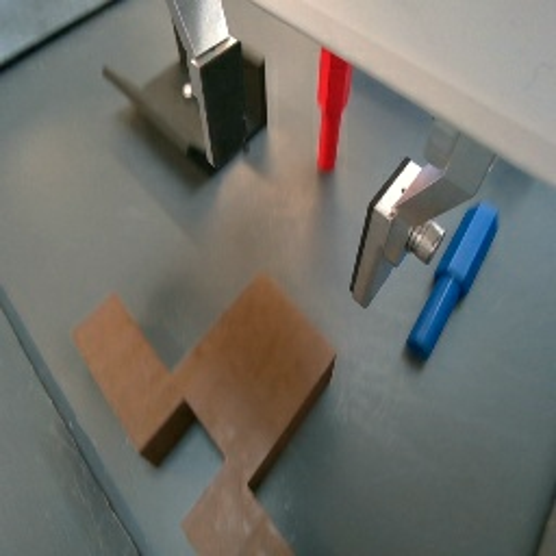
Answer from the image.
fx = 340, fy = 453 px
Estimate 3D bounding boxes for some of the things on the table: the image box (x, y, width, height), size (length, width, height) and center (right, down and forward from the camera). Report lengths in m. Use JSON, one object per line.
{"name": "blue plastic peg", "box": [406, 202, 91, 159], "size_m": [0.101, 0.022, 0.021], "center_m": [0.116, 0.002, 0.227]}

